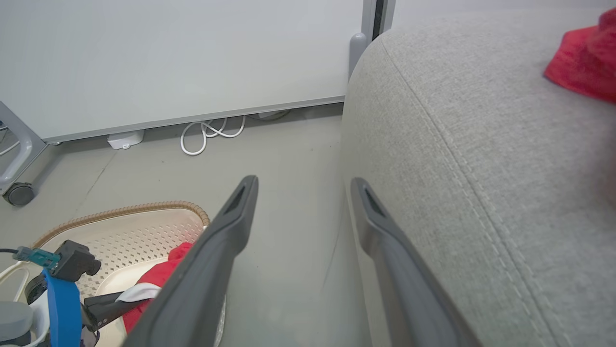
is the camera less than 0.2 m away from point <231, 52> No
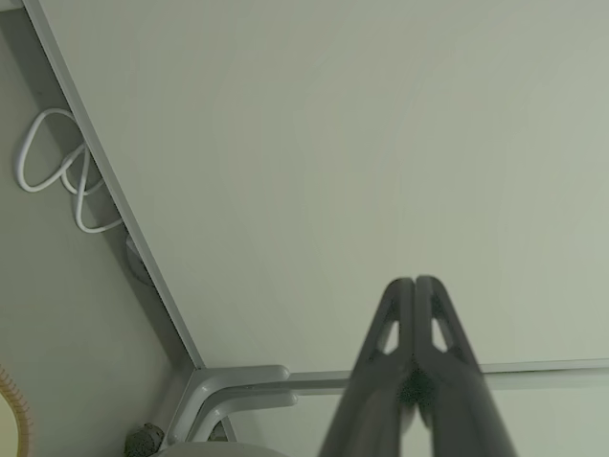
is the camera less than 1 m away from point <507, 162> Yes
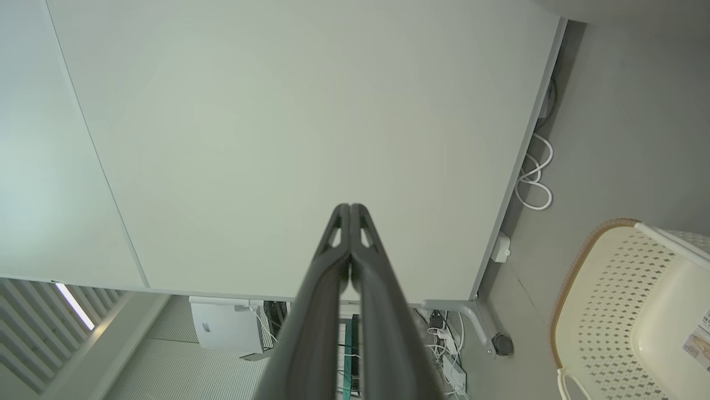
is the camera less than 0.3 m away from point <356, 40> No
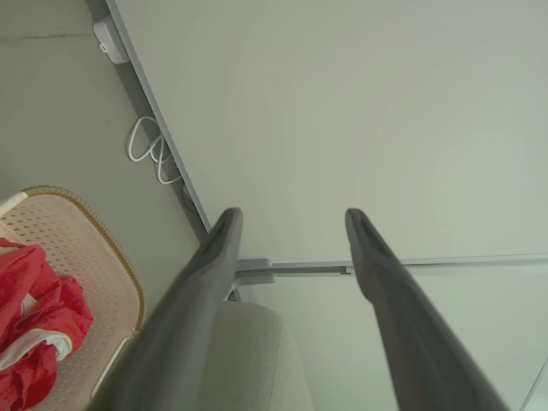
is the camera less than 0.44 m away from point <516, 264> No
